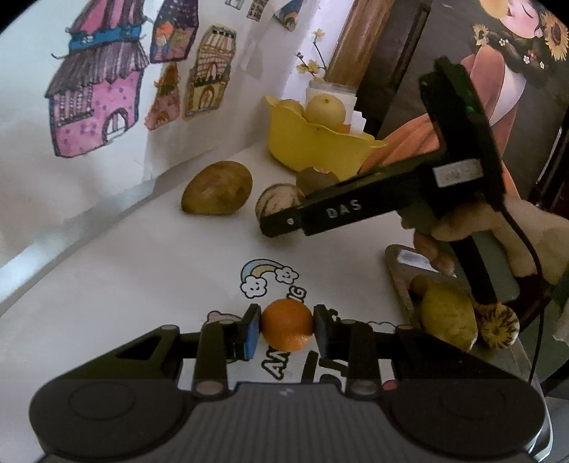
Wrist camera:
- Say the depth of the point at 383,105. Report lengths in mm. No need to be exact. Just the number.
= 625
- Which is nearer to us in this shot, the point at 300,136 or the point at 94,107?
= point at 94,107
- Depth of the point at 76,340 from the viewer? Report lengths in mm. No need to be exact. Just the number.
= 109
- Tell me if the point at 432,320 is beyond 100mm from the camera. (Y/N)
= Y.
- Can you tell how far the point at 251,428 is from the camera? Report lengths in mm. No need to be exact. Just the number.
= 45
- Estimate the camera's range to the point at 298,285. Report lengths in mm. No need to be exact. Just the number.
= 218
